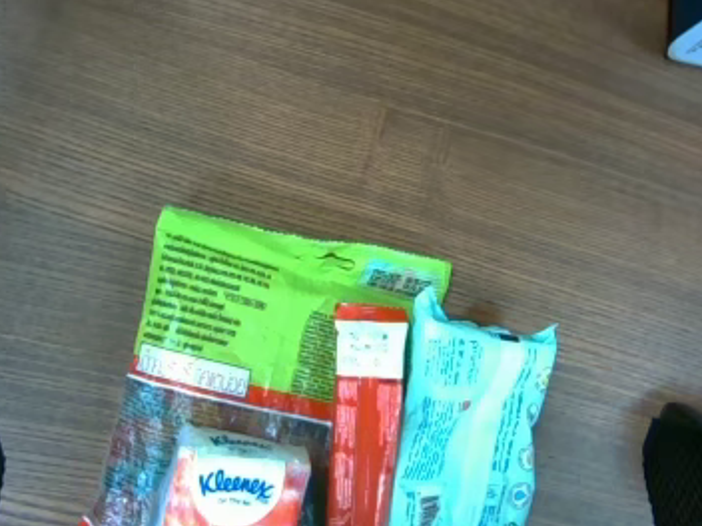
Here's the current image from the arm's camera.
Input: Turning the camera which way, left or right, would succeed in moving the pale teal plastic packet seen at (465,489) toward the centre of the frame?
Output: right
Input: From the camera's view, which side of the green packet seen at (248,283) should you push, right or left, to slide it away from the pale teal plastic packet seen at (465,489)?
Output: right
